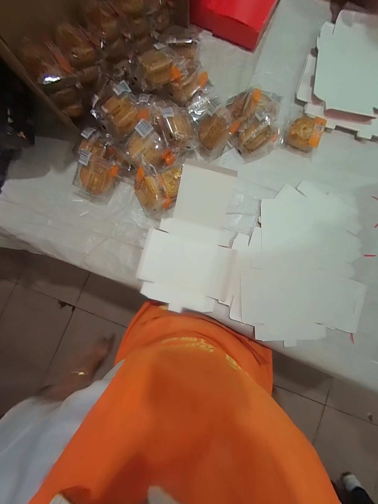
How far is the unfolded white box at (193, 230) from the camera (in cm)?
41.5
